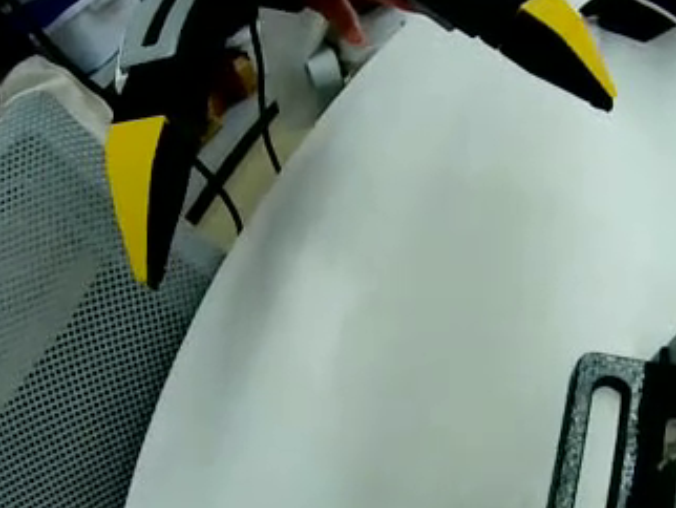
1. At what distance from the camera does pixel (460, 97) appear?
277 mm
2. Camera distance of pixel (175, 395)?
200 mm
3. What's the depth to pixel (185, 374)?
205 mm
4. depth of pixel (523, 236)
188 mm
5. Between pixel (223, 108) and pixel (114, 351), how far is it?
1768 mm
6. Which object, pixel (223, 108) or pixel (114, 351), has more distance to the camera?
pixel (223, 108)
